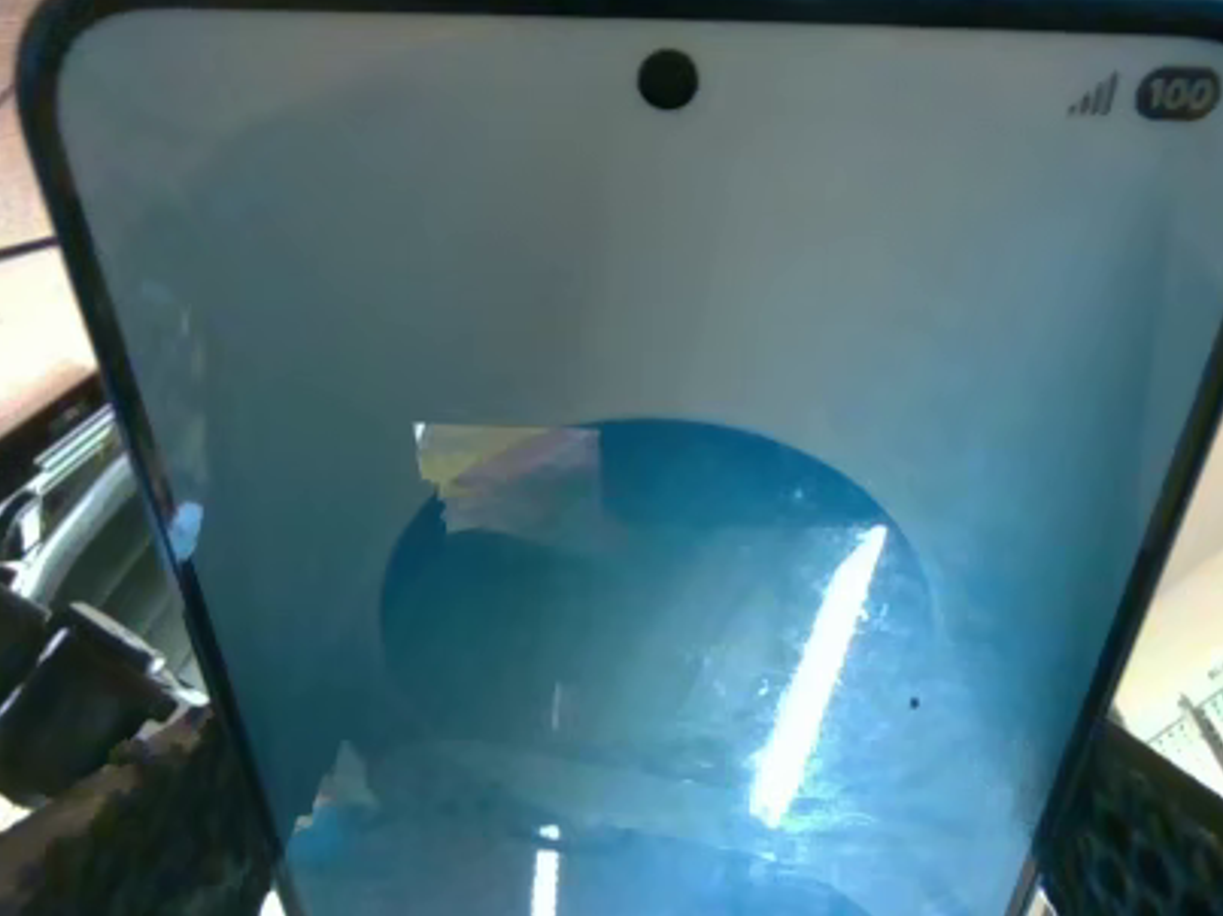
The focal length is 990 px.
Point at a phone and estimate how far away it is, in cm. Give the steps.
Position in the image: (672, 301)
Edges: (134, 455), (1193, 474)
Span in the image = √((1193 - 134)² + (474 - 455)²) = 1059 px
Actual span ≈ 8.0 cm
Distance = focal length × actual span / span in the image = 990 × 8.0 / 1059 = 7.5 cm
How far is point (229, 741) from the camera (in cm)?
8.4
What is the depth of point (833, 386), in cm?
7.2
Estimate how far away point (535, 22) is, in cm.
6.0
